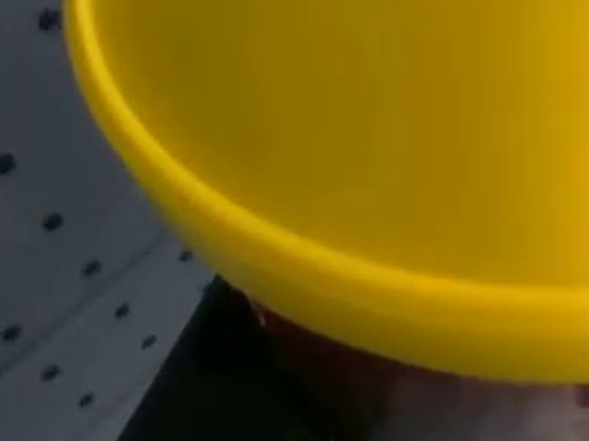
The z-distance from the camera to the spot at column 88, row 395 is 0.277 m.
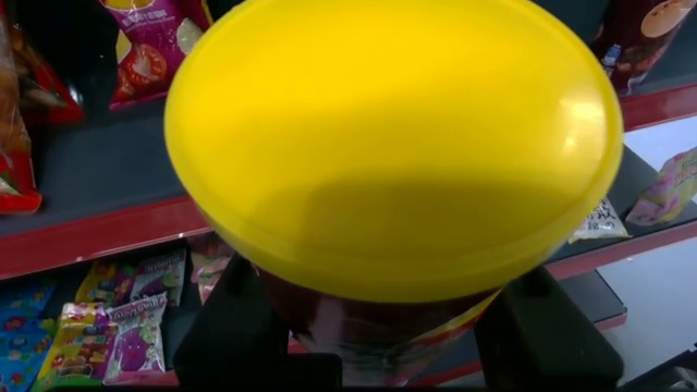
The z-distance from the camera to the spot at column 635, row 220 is 0.779 m.
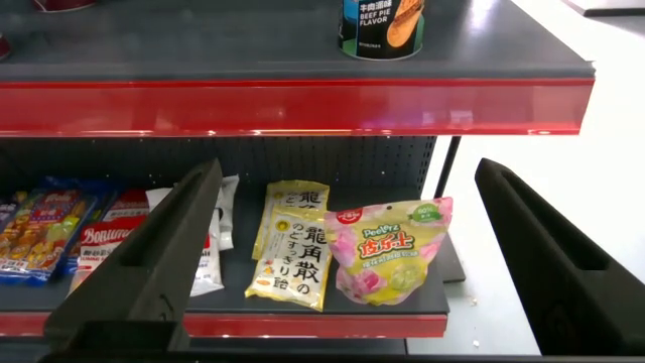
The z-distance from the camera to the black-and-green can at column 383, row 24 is 0.227 m.
